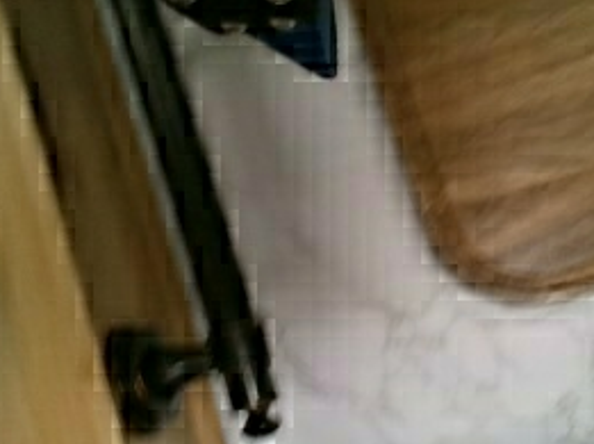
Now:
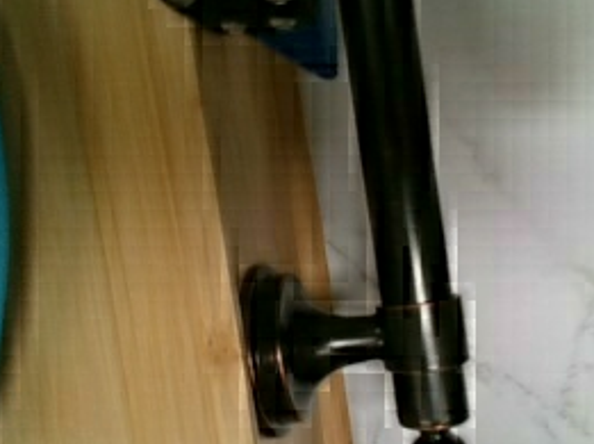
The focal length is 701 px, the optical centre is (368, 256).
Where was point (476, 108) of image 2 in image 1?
[288, 200]
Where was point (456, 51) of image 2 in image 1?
[268, 163]
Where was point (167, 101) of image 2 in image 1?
[41, 219]
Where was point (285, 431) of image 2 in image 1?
[156, 434]
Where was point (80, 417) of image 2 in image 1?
[3, 426]
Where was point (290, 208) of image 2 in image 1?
[156, 287]
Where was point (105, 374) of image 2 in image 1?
[17, 395]
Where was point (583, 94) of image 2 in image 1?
[359, 181]
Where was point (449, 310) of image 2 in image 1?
[249, 323]
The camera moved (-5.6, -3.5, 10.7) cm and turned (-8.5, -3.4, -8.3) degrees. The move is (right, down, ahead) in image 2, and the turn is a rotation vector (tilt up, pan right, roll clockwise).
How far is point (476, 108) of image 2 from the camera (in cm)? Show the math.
In image 1: (288, 200)
Lens distortion: small
Without the rotation = (288, 200) rotated by (8.5, 3.4, 8.3) degrees = (345, 86)
Parallax in x = 345 - 476 = -131 px
Pixels from centre = 345 - 368 = -23 px
Depth = (focal length * move right - pixels from centre * move ahead) / parallax = (701 * (-5.6) - (-23) * 10.7) / (-131) = (-3925.6 - (-246.1)) / (-131) = -3679.5 / (-131) = 28.1 cm
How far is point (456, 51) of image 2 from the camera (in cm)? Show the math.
In image 1: (268, 163)
Lens distortion: small
Without the rotation = (268, 163) rotated by (8.5, 3.4, 8.3) degrees = (330, 45)
Parallax in x = 330 - 456 = -126 px
Pixels from centre = 330 - 368 = -38 px
Depth = (focal length * move right - pixels from centre * move ahead) / parallax = (701 * (-5.6) - (-38) * 10.7) / (-126) = (-3925.6 - (-406.6)) / (-126) = -3519 / (-126) = 27.9 cm
